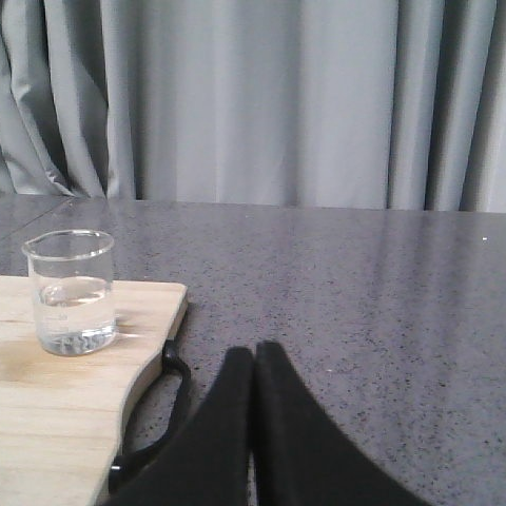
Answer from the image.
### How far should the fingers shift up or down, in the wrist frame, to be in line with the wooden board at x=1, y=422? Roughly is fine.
down by 90 mm

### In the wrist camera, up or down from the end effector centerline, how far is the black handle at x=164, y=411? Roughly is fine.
down by 112 mm

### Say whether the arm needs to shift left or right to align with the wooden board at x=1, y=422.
left

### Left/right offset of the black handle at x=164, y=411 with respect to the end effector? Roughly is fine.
left by 49 mm

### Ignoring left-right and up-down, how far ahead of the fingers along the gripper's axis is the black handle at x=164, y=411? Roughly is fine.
roughly 130 mm

